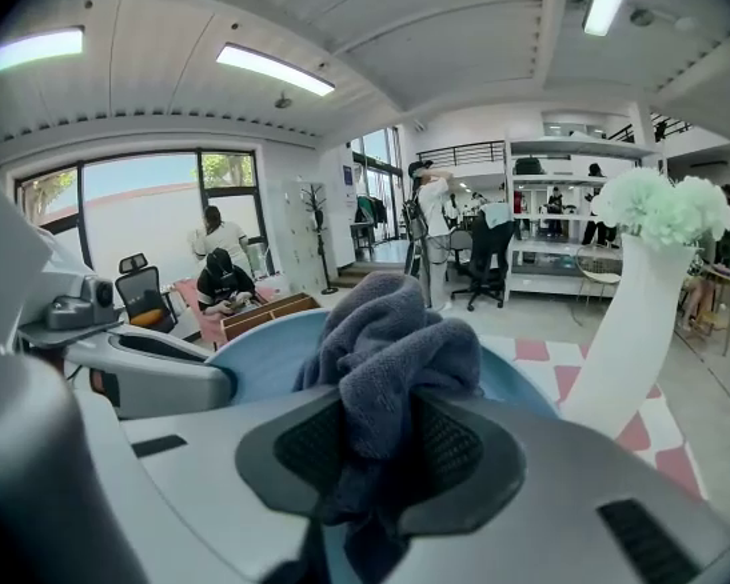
the point at (290,216) depth estimate = 2.82 meters
sensor-to-point at (406,302) distance = 0.10 meters
real distance the point at (262,144) to the point at (292,256) = 1.89 meters
Distance (the point at (418,194), the point at (554,383)) = 1.89 meters
distance from camera to the point at (554,383) = 0.22 meters
the point at (292,256) range from camera = 3.00 meters
